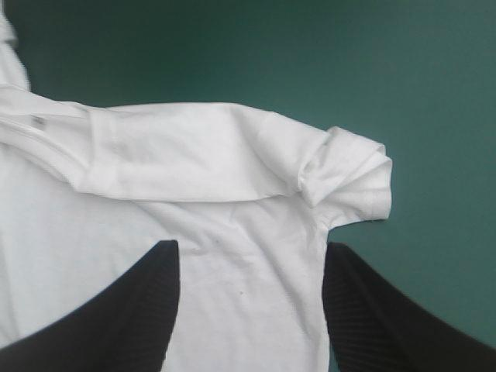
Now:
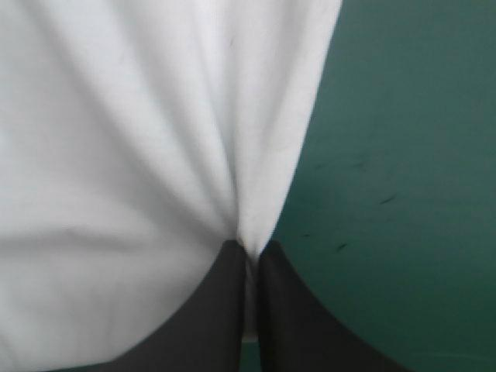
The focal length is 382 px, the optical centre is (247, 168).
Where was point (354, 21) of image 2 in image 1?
out of view
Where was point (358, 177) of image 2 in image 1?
out of view
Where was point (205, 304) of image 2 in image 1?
on the gripper
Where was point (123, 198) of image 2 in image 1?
out of view
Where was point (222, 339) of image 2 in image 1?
on the gripper
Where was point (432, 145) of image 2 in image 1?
out of view
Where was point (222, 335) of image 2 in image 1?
on the gripper
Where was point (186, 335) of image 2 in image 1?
on the gripper
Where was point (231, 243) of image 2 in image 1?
on the gripper
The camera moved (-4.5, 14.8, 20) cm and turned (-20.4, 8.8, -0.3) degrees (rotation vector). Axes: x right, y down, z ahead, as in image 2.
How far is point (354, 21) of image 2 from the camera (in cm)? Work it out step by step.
In image 1: out of view, so can't triangulate
Estimated depth ≈ 17.6 cm
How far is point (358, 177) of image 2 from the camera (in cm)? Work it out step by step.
In image 1: out of view, so can't triangulate
Estimated depth ≈ 19.4 cm
